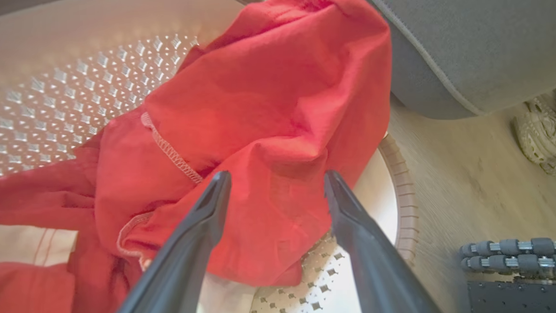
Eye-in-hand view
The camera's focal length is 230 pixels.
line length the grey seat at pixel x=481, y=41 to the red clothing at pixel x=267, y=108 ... 11.5 inches
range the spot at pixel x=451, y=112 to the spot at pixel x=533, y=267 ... 8.9 inches
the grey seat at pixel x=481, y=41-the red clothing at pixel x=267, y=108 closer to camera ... The red clothing
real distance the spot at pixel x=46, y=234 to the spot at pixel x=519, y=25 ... 18.6 inches
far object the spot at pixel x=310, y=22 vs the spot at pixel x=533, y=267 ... The spot at pixel x=533, y=267
